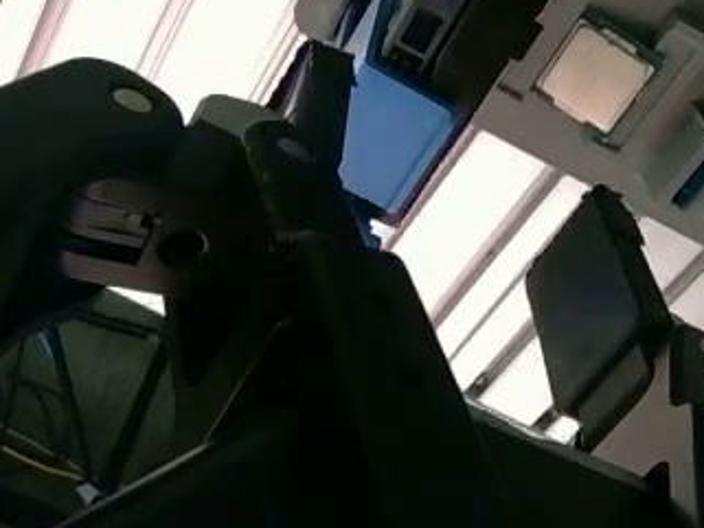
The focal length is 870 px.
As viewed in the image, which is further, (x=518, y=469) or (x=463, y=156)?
(x=463, y=156)

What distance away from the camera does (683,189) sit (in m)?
0.316

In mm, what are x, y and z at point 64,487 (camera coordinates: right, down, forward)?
(-520, 404, 1632)

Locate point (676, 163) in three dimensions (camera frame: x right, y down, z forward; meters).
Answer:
(0.121, -0.038, 0.317)

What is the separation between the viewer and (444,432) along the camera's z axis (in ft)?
0.252

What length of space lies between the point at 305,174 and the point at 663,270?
0.301m

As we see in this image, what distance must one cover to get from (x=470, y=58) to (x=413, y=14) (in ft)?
0.046

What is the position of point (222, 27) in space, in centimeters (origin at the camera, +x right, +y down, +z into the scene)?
(-4.9, -9.0, 32.9)

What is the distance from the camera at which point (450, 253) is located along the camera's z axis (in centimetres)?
37.8

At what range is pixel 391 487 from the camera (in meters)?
0.069

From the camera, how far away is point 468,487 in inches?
2.87

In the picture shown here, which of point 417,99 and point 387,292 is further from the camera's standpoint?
point 417,99

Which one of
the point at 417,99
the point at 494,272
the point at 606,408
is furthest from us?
the point at 494,272

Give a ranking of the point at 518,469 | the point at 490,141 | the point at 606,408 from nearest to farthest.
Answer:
1. the point at 518,469
2. the point at 606,408
3. the point at 490,141

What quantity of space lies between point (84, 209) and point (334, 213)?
2.8cm

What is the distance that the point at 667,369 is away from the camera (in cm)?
11.3

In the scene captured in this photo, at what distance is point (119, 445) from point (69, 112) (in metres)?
1.292

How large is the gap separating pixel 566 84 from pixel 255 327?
244 mm

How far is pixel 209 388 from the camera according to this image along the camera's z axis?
0.099 meters

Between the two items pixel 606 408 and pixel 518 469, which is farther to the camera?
pixel 606 408

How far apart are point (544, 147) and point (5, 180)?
27.6 cm

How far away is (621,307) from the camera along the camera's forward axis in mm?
128

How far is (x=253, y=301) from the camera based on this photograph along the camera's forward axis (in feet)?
0.323
